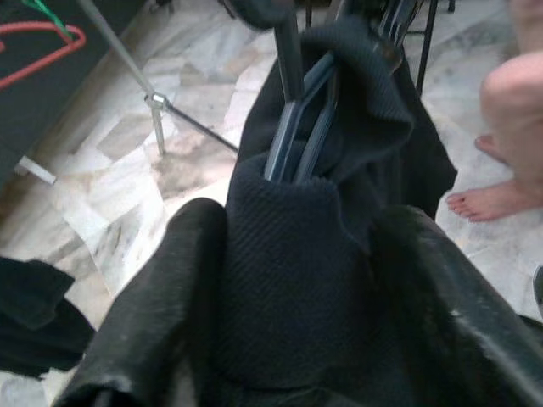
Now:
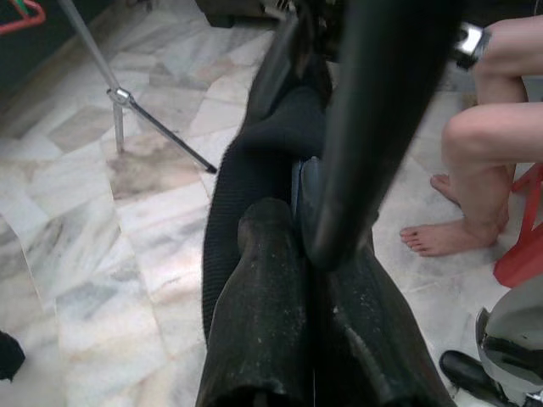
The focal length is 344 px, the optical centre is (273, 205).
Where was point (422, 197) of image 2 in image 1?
[466, 160]
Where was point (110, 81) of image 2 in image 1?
[146, 88]
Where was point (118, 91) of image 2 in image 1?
[154, 96]
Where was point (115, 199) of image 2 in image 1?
[164, 198]
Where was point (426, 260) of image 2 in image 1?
[477, 225]
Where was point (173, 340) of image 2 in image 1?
hidden
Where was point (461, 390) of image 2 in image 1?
hidden
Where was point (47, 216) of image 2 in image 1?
[107, 221]
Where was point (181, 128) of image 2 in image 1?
[215, 123]
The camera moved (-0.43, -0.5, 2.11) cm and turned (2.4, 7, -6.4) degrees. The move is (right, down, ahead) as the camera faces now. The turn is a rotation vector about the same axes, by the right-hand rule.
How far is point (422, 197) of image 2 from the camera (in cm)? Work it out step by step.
Same point in image 1: (466, 160)
Lens distortion: small
With the camera's turn undone = (466, 160) rotated by (-2.4, -7, 6.4) degrees = (416, 195)
Shift in x = 416 - 422 = -6 px, too small to triangulate
Estimated depth ≈ 96.2 cm
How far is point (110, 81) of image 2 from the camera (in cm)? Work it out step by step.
Same point in image 1: (146, 88)
Lens distortion: small
With the camera's turn undone = (146, 88) rotated by (-2.4, -7, 6.4) degrees = (112, 82)
Shift in x = 112 - 110 = 2 px, too small to triangulate
Estimated depth ≈ 92.1 cm
